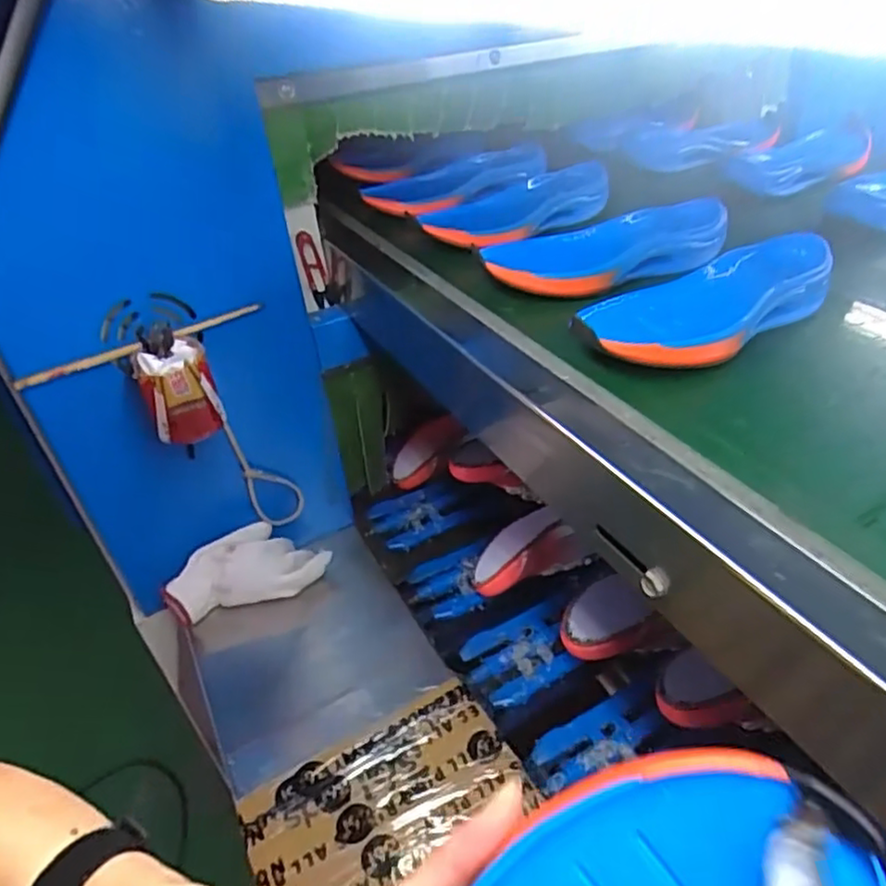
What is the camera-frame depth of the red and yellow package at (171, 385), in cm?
64.0
